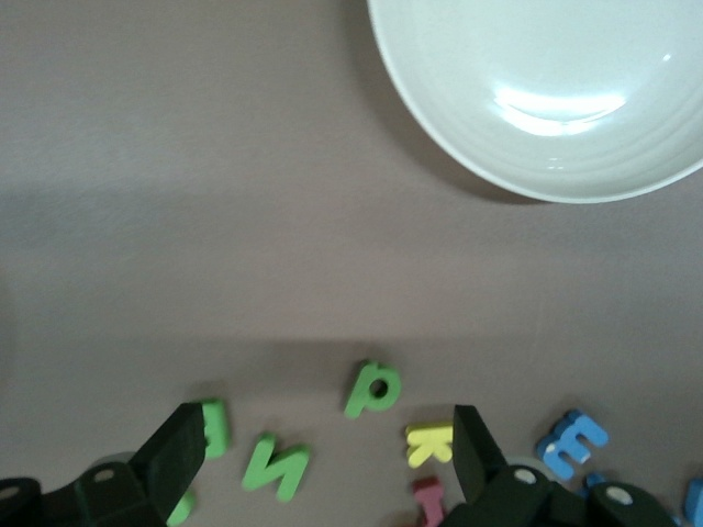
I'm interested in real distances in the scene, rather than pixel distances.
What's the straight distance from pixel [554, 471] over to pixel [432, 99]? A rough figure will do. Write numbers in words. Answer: eight inches
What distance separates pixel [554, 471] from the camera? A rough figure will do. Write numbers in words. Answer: ten inches
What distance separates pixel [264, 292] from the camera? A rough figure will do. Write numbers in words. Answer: nine inches
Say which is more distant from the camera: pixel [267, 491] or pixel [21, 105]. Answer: pixel [267, 491]
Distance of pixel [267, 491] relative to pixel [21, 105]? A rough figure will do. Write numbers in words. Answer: nine inches
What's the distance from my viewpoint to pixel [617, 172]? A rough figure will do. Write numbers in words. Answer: eight inches
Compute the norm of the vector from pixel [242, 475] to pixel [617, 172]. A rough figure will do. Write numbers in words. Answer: ten inches
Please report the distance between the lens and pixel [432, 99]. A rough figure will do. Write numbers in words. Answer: eight inches
